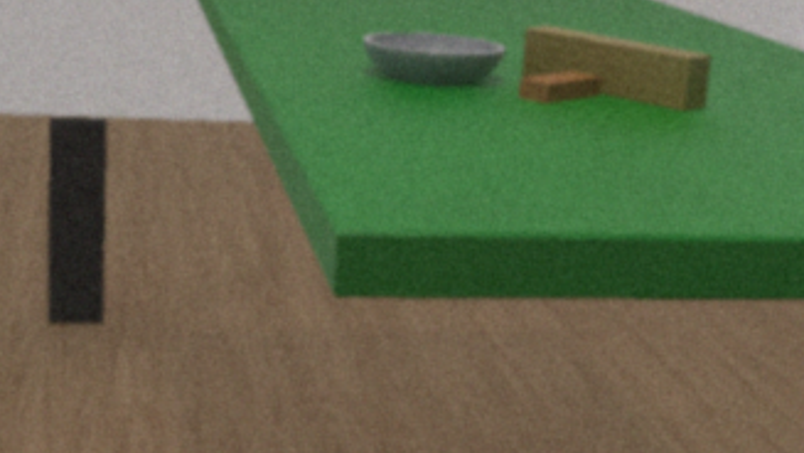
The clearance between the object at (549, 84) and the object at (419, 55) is 3.3 cm.
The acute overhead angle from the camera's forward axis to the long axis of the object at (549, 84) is 40 deg.
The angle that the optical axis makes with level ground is 15 deg.
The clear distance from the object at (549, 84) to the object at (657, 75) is 0.8 cm.
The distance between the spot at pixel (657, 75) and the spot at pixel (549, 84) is 7.6 cm.
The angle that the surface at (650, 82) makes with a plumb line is 0 deg.
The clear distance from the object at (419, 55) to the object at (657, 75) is 2.4 cm.
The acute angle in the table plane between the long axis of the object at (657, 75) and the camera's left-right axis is 46 deg.
